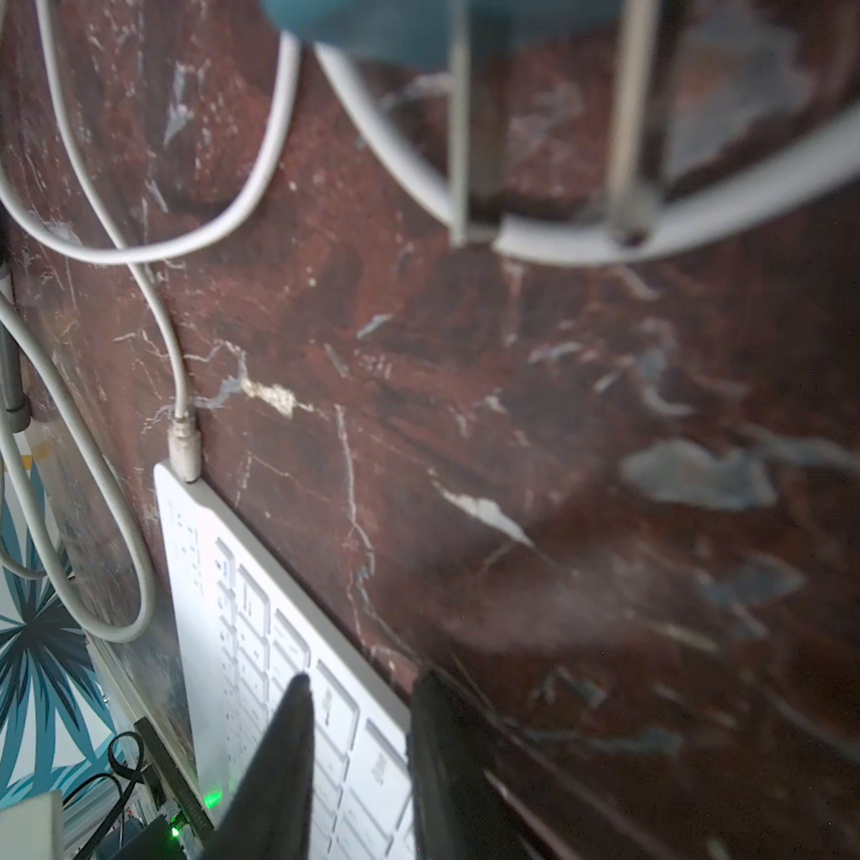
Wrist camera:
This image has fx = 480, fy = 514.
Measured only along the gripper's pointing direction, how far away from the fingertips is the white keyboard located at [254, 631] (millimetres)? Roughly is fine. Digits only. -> 37
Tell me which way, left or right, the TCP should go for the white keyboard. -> left
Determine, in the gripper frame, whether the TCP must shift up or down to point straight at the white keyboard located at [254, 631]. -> down
